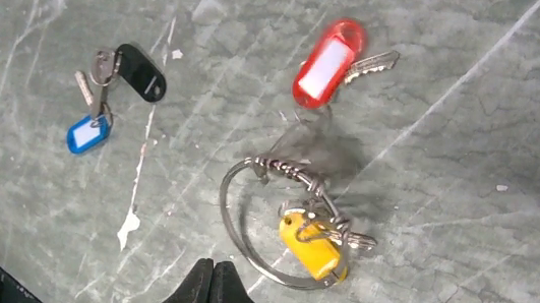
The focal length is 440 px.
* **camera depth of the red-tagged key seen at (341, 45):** 0.221 m.
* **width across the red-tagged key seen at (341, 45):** 0.021 m.
